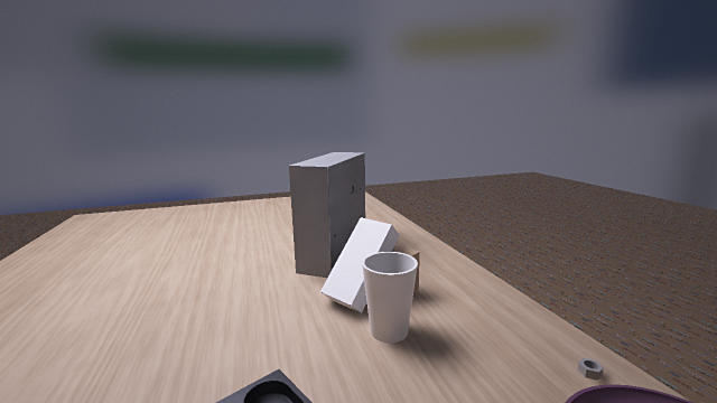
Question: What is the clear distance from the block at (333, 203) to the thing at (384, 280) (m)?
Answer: Around 0.14 meters.

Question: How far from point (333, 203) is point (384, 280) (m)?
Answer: Around 0.21 meters.

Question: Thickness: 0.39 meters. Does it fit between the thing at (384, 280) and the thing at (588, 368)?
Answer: No.

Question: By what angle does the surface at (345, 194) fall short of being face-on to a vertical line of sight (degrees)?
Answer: Around 87°.

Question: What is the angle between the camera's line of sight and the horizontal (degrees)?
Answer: Around 14°.

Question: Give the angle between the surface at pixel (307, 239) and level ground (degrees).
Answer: Around 90°.

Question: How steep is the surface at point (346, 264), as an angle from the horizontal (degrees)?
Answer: Around 44°.

